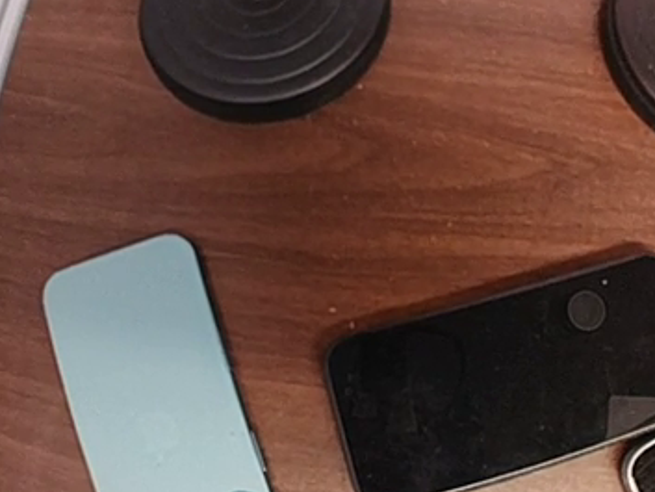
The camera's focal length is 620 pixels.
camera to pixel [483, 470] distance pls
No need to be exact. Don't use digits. Two hundred twenty-three millimetres.
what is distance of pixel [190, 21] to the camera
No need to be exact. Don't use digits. Two hundred forty-eight millimetres.
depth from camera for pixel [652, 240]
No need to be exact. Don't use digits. Two hundred forty millimetres.
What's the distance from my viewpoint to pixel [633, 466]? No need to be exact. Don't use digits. Two hundred seventeen millimetres.
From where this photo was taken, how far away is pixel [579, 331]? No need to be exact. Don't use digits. Two hundred twenty-eight millimetres.
